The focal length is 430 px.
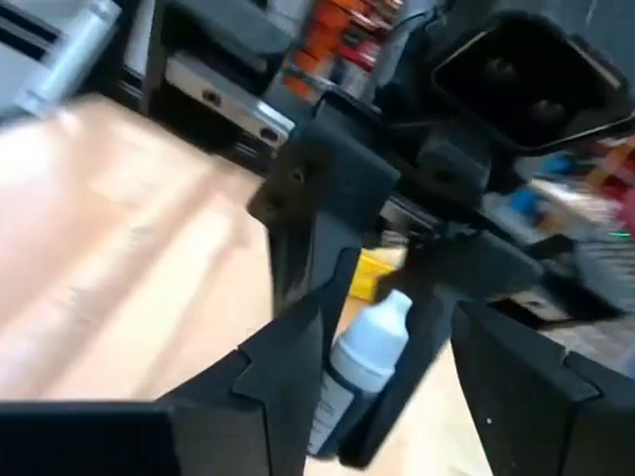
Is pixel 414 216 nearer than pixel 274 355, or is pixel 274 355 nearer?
pixel 274 355

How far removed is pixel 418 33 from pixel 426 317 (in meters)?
0.083

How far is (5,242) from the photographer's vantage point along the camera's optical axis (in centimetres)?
28.8

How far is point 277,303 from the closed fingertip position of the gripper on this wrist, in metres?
0.031

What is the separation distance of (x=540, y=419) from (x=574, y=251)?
10.8 centimetres

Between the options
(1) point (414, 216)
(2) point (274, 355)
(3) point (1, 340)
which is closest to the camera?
(2) point (274, 355)

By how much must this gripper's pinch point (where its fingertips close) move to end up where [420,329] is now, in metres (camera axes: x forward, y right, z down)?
(0.007, 0.011, 0.006)

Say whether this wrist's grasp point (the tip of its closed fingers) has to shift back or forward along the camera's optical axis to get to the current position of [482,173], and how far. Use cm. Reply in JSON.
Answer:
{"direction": "forward", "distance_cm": 2.1}

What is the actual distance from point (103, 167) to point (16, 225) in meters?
0.104

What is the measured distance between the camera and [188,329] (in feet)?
0.981

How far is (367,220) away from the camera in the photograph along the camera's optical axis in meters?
0.117

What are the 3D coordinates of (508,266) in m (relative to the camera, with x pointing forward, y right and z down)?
(0.128, 0.059, 0.009)

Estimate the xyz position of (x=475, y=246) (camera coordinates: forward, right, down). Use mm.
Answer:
(125, 47, 3)

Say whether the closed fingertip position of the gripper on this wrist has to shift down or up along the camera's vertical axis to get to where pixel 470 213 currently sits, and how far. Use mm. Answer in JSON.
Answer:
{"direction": "up", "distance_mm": 27}

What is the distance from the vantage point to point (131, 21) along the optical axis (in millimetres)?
490

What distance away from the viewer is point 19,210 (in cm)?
31.2

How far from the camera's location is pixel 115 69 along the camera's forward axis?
49.7cm

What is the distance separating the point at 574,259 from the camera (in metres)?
0.151

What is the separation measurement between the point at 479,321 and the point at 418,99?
0.242 ft

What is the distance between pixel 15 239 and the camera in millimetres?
293

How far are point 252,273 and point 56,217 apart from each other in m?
0.150

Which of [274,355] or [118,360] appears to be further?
[118,360]

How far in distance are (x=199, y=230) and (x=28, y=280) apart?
0.445 feet

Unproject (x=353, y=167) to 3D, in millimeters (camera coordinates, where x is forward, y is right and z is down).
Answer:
(116, 10, -19)

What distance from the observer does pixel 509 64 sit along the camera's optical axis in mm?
115

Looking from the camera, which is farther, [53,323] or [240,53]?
[53,323]

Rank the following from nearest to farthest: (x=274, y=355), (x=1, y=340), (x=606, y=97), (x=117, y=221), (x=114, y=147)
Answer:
(x=274, y=355) < (x=606, y=97) < (x=1, y=340) < (x=117, y=221) < (x=114, y=147)
